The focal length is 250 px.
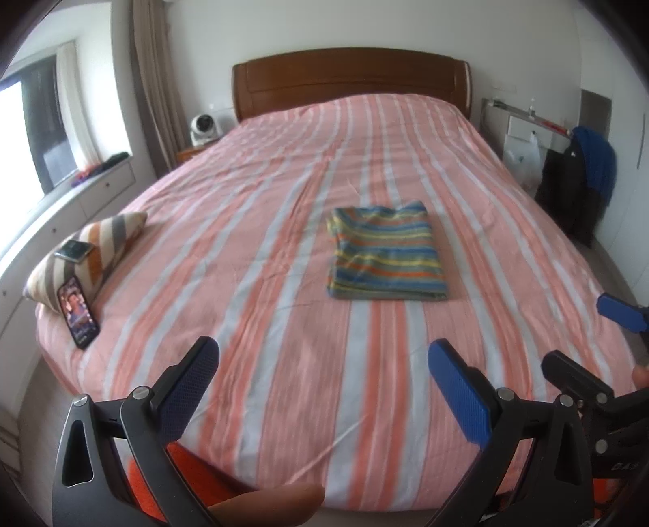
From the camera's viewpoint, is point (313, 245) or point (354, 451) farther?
point (313, 245)

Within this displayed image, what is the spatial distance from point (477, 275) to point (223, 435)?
18.67 inches

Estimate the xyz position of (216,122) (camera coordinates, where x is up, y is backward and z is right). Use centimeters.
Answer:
(139.6, -194.2, -100.6)

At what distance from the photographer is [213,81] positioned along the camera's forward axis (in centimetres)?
166.0

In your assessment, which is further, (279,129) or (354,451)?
(279,129)

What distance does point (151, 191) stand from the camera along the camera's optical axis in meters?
0.836

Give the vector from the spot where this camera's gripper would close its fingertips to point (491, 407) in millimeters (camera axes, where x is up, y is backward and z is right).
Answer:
(-10, 73, 55)

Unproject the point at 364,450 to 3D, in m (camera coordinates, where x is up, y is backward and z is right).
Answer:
(-0.204, -0.226, 0.048)

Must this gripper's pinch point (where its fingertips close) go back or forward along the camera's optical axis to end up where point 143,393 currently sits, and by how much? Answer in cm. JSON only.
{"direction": "back", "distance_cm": 6.8}

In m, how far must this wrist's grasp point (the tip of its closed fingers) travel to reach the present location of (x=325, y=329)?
0.219

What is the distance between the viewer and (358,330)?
340 mm

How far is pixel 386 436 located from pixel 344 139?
122.4 centimetres

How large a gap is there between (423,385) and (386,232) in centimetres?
30.7

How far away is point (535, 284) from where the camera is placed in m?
0.364

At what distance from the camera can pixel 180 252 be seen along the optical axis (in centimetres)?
50.4

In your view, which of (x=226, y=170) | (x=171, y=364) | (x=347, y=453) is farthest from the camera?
(x=226, y=170)

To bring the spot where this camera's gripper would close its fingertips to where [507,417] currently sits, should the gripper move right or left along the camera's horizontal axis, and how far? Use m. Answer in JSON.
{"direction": "right", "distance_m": 0.057}

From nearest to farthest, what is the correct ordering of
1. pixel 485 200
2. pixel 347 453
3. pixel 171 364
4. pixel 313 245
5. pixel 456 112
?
1. pixel 347 453
2. pixel 171 364
3. pixel 313 245
4. pixel 485 200
5. pixel 456 112

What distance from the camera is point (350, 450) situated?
22.8cm

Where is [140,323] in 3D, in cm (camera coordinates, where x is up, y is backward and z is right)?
(-9.7, -35.5, -32.3)

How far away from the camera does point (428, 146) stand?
1028 mm

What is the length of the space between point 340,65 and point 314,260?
1.752m

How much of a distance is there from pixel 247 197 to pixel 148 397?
0.680 metres

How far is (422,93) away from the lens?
1.400m

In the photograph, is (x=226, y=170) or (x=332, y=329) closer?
(x=332, y=329)

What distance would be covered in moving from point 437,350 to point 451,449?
0.728 ft

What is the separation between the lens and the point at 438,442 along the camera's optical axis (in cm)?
21.5
